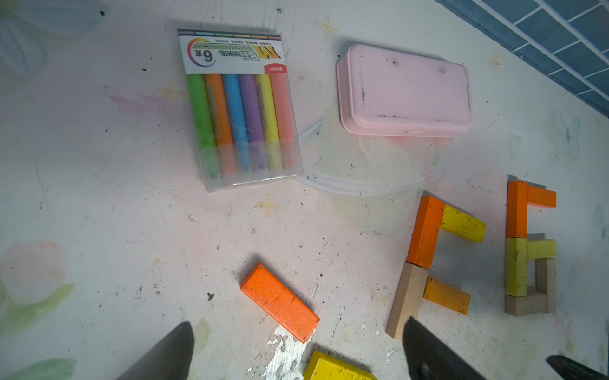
the orange block at (263, 288) actual length (cm) = 9.1
less depth (the yellow block at (460, 223) vs the orange block at (263, 288)) = orange block
the orange bar at (517, 186) distance from viewpoint (cm) = 35.5
